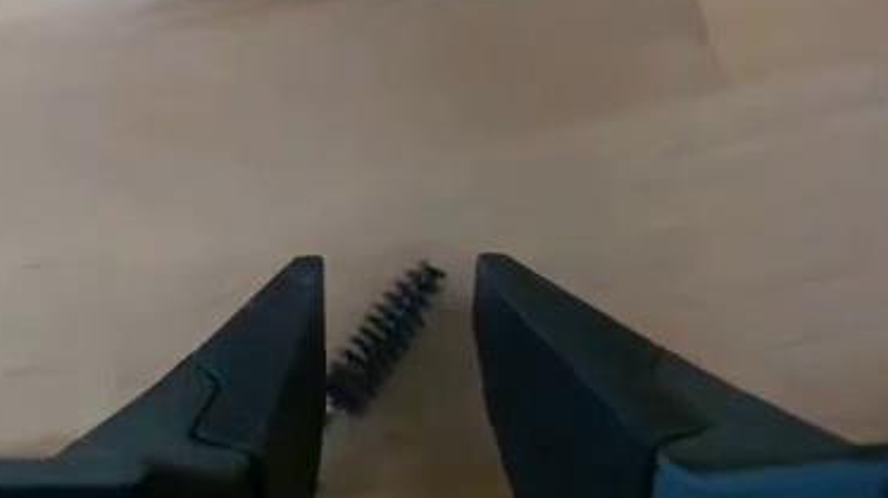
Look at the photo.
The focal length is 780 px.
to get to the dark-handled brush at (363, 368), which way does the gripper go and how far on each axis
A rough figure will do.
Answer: Left: 1 cm; down: 1 cm; back: 1 cm.
